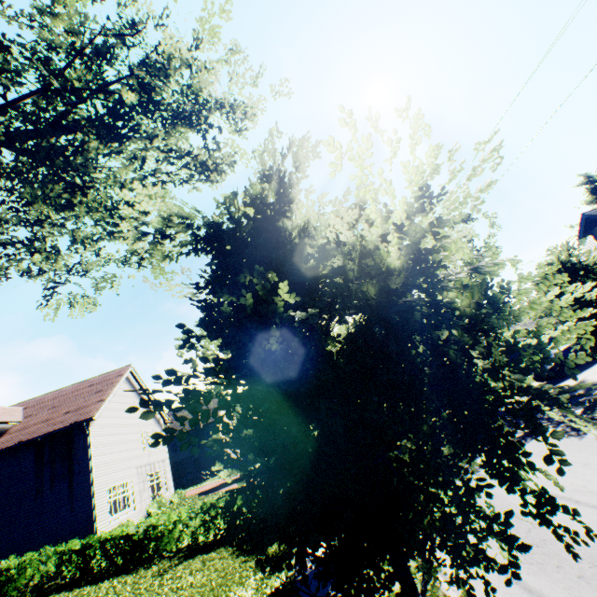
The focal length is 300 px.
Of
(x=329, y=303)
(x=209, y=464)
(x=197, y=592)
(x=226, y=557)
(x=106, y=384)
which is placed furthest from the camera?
(x=209, y=464)

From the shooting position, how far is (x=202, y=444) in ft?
141

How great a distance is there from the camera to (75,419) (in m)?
18.9

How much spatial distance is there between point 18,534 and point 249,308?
2481 cm

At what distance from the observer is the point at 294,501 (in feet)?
7.55

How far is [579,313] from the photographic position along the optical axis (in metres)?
1.81

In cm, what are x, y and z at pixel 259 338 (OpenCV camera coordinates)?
(-39, 39, 297)

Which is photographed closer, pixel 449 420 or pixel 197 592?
pixel 449 420

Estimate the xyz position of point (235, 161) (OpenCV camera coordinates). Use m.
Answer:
(-1.75, -3.79, 8.27)

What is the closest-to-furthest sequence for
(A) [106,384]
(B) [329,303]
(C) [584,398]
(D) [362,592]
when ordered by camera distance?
(D) [362,592], (B) [329,303], (C) [584,398], (A) [106,384]

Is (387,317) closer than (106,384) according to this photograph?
Yes

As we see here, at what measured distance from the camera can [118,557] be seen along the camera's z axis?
12914 millimetres

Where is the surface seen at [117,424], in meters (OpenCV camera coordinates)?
(-12.98, 9.04, 21.36)

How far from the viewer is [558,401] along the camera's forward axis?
210cm

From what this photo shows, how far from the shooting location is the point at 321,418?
254 centimetres

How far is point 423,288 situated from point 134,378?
2859 cm

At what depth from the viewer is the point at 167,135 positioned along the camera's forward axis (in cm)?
714

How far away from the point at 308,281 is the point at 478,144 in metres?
2.14

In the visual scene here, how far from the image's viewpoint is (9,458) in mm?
18125

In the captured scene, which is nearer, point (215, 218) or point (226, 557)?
point (215, 218)

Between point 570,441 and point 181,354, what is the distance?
44.5 ft

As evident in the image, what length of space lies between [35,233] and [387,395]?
9.74 m

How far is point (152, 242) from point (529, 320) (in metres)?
48.9
